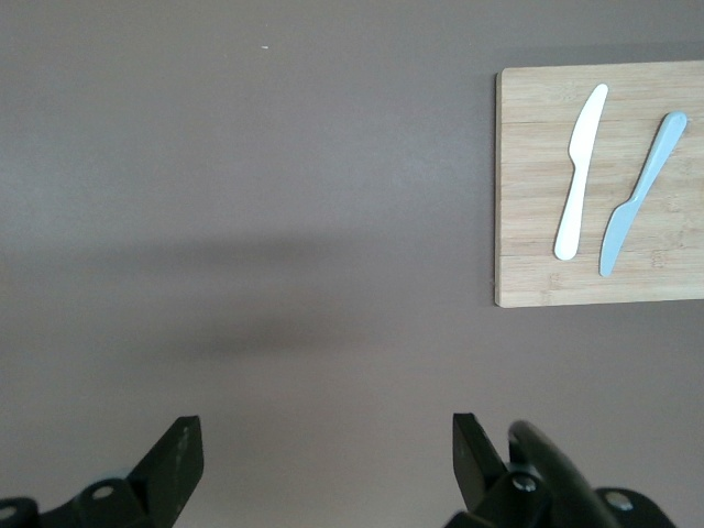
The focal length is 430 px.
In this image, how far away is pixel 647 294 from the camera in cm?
44.4

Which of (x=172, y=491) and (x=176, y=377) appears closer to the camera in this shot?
(x=172, y=491)

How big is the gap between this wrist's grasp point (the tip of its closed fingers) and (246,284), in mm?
304

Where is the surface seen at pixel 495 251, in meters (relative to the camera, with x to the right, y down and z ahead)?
(0.146, -0.015, 0.442)

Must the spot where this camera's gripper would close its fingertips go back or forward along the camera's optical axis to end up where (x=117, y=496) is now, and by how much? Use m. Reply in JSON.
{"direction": "back", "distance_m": 0.062}

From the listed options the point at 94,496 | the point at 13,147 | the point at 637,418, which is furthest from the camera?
the point at 637,418

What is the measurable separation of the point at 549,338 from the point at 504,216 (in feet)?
0.487

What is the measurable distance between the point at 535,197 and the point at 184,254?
36.3cm

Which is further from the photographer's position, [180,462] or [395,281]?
[395,281]

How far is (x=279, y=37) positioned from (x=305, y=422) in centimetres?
40.2

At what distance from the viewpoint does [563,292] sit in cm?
44.1

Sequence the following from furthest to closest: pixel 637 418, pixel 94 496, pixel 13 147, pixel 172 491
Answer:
pixel 637 418, pixel 13 147, pixel 172 491, pixel 94 496

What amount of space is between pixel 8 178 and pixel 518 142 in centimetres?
51.1

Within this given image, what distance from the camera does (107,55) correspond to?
16.09 inches

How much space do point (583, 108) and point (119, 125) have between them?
0.458 meters

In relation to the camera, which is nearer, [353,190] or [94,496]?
[94,496]

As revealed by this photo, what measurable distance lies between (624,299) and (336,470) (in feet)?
1.199

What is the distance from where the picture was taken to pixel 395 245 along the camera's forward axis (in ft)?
1.460

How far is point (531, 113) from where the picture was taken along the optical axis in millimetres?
413

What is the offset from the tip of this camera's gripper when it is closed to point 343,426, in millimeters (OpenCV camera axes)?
(-2, 120, 312)

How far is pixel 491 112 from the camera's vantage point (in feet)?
1.399

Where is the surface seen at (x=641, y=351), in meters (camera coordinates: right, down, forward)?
(0.320, 0.096, 0.470)

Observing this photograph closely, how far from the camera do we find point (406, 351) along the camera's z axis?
0.463 meters

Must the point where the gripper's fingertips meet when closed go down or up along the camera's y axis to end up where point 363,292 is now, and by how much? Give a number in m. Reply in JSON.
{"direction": "up", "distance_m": 0.032}

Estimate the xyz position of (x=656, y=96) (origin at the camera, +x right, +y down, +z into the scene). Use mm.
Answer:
(295, -166, 413)

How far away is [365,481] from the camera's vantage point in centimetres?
48.7

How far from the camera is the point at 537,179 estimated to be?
423mm
